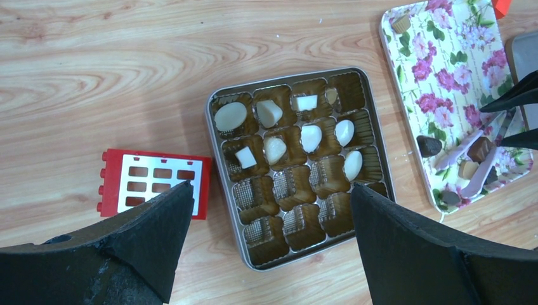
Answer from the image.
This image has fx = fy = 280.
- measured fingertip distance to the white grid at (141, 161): 16.7 cm.
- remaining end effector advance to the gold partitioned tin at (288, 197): 7.3 cm.
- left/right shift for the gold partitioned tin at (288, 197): 1.7 cm to the right.
